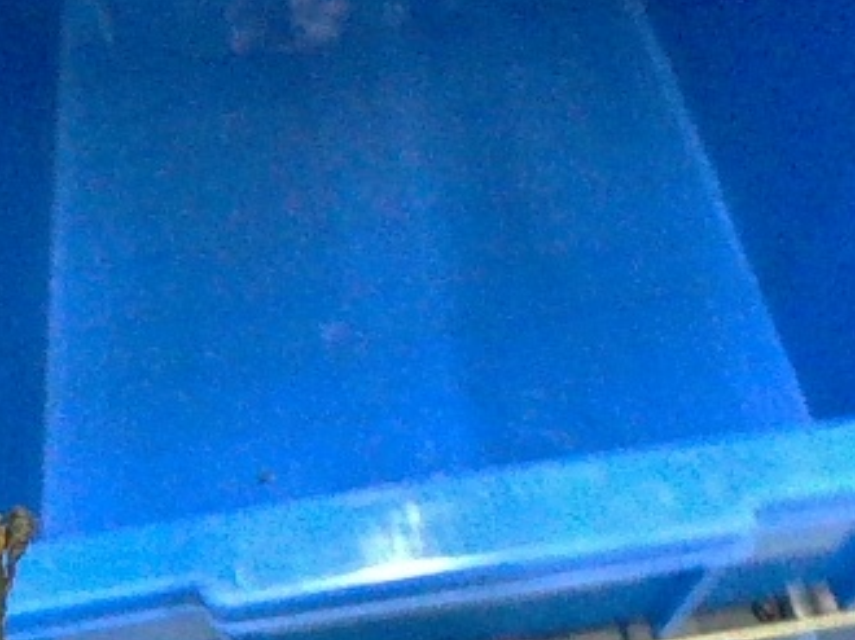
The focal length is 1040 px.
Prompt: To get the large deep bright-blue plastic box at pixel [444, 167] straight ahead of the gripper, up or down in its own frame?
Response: down

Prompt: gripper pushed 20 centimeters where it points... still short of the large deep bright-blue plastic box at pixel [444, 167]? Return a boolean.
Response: true

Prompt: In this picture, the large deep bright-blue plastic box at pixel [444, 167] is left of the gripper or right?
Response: right

